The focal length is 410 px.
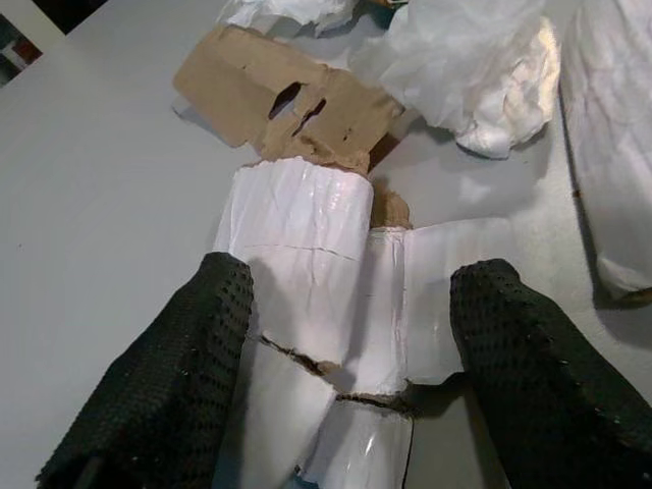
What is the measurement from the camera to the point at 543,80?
12.4cm

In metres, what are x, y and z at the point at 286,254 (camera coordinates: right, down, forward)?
(-0.010, 0.004, 0.107)

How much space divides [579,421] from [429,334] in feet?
0.143

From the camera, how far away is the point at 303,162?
12.5 centimetres

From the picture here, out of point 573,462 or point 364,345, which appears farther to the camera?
point 364,345

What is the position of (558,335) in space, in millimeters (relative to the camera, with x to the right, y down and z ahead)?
(38, 16, 67)

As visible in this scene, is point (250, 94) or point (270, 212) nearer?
point (270, 212)

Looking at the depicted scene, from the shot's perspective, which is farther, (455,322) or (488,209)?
(488,209)

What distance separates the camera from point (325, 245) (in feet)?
0.349

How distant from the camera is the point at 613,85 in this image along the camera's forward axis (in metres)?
0.111

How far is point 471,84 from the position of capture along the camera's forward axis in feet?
0.388

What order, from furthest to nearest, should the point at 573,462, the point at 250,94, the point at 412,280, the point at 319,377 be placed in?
1. the point at 250,94
2. the point at 412,280
3. the point at 319,377
4. the point at 573,462

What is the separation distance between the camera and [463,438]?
9.1 centimetres

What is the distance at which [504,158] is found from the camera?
129mm

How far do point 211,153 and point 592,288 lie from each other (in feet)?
0.584

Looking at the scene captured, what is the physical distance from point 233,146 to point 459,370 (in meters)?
0.155

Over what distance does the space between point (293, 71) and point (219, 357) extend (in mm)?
168

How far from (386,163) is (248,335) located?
84 mm

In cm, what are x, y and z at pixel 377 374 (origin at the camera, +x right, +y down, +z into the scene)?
(1.2, 3.2, 9.9)

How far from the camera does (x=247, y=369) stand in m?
0.090

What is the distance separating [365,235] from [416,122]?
65 millimetres

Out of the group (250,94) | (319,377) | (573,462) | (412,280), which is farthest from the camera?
(250,94)

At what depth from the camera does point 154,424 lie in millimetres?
56
